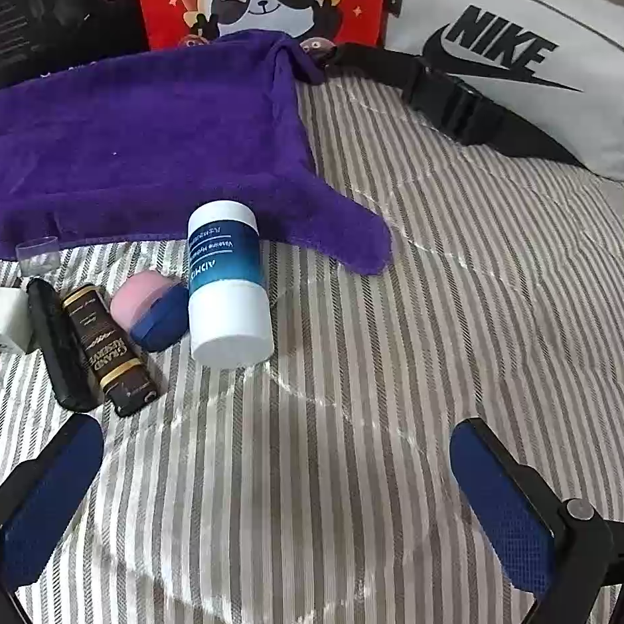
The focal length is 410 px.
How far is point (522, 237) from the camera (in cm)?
22.4
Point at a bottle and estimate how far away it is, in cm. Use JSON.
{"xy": [230, 321], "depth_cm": 16.4}
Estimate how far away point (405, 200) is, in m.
0.243
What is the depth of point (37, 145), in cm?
29.7
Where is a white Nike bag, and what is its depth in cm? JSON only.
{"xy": [551, 19], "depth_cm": 20.3}
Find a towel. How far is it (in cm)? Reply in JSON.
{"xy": [108, 151], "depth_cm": 27.9}
